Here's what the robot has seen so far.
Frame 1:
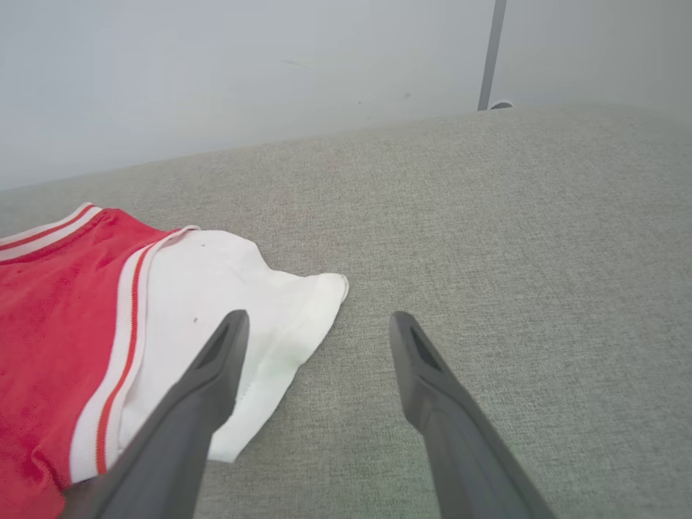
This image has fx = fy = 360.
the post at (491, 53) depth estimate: 18.1 inches.
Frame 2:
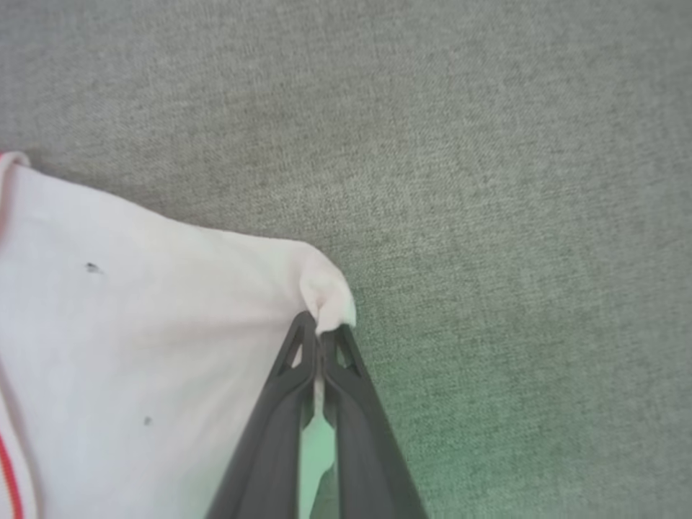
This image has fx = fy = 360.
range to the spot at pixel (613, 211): 4.3 inches.
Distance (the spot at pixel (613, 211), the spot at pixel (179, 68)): 5.4 inches.
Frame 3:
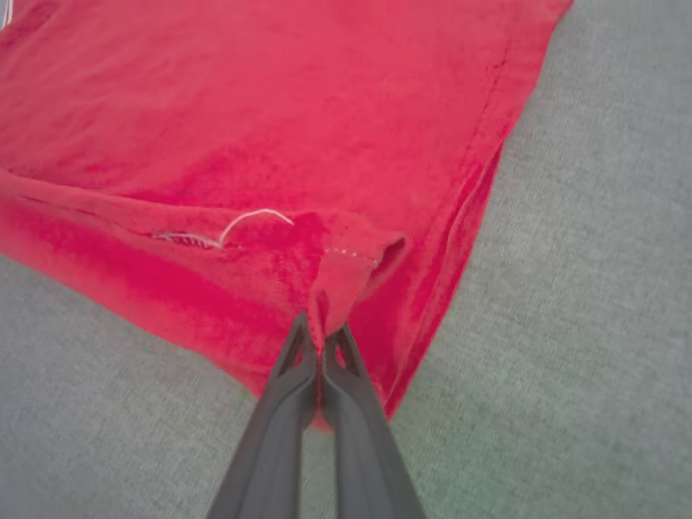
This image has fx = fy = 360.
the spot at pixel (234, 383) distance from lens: 5.7 inches.
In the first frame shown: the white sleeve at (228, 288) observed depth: 7.4 inches.
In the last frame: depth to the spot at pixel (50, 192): 6.5 inches.
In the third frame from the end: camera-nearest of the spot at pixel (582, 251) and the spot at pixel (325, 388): The spot at pixel (325, 388).
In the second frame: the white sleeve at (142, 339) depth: 3.7 inches.
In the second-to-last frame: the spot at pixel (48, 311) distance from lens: 3.7 inches.
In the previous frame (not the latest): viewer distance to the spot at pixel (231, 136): 4.1 inches.
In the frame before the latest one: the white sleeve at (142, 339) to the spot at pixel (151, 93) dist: 3.0 inches.
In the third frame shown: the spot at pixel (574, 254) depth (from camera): 5.8 inches.
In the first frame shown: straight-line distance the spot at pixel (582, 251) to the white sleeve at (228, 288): 7.8 inches.
